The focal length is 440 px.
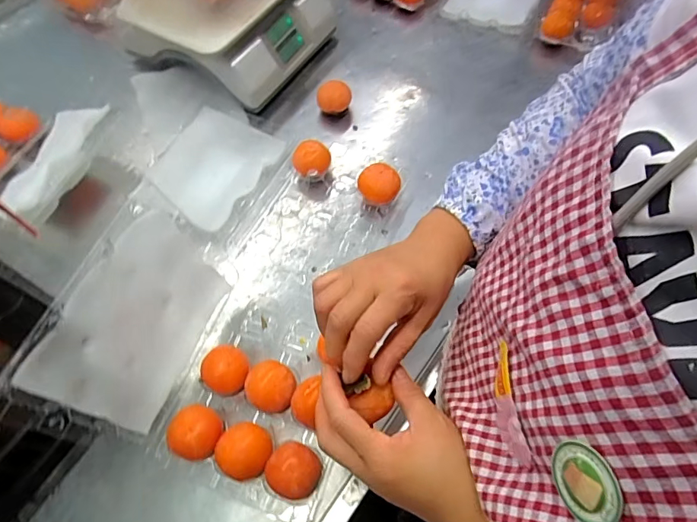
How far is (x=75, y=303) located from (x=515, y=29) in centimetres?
78.3

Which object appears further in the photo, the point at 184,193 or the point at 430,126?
the point at 430,126

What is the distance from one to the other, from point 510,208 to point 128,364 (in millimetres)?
392

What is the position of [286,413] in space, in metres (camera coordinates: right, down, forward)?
(-0.067, 0.167, 0.480)

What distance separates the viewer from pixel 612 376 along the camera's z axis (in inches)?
7.54

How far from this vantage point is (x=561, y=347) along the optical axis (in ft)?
0.722

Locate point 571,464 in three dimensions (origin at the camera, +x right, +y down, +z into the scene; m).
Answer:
(0.104, 0.095, 0.202)

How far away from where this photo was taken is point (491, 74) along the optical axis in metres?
0.745

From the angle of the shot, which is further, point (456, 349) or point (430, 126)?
point (430, 126)

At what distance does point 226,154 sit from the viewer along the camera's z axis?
676mm

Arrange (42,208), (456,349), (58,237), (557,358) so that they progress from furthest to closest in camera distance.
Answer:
(58,237), (42,208), (456,349), (557,358)

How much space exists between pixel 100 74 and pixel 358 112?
444 millimetres

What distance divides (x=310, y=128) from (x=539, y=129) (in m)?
0.406

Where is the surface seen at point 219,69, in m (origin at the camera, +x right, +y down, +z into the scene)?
(-0.185, -0.275, 0.651)

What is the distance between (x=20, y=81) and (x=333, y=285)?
934 millimetres

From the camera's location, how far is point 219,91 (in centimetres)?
70.7

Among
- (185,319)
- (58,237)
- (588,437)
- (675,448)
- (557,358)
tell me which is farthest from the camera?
(58,237)

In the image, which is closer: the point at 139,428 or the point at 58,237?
the point at 139,428

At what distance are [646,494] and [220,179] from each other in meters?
0.608

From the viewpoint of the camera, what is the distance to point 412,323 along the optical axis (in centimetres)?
33.3

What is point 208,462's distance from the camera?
0.455 meters

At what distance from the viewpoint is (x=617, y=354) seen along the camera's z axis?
0.194 meters

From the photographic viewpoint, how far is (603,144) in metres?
0.233
